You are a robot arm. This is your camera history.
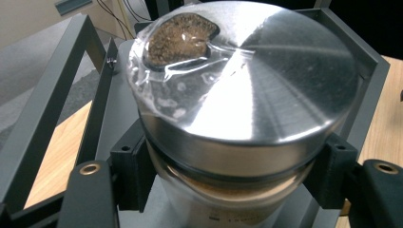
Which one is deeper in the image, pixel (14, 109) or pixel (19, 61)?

Pixel (19, 61).

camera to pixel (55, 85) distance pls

Somewhere near 15.6 centimetres.

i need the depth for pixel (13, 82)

Pixel (13, 82) sits about 138.5 centimetres away.

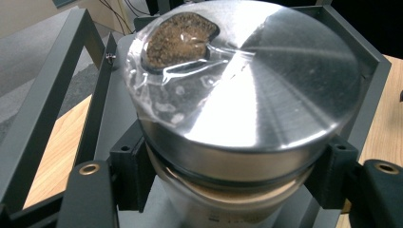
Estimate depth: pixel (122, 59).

Maybe 24.2 centimetres.

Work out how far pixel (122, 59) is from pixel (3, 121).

About 133.9 centimetres, straight-line.

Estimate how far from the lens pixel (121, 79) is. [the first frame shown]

Maybe 23.8 centimetres.

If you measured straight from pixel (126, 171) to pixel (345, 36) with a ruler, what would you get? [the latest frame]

Estimated: 30.3 centimetres.

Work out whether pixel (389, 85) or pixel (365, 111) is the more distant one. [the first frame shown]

The more distant is pixel (389, 85).

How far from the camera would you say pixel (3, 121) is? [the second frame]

Maybe 112.9 centimetres.

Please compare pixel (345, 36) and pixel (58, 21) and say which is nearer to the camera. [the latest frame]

Going with pixel (345, 36).

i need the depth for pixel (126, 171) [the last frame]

Approximately 7.0 centimetres.

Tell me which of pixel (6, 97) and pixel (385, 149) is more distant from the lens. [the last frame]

It's pixel (6, 97).

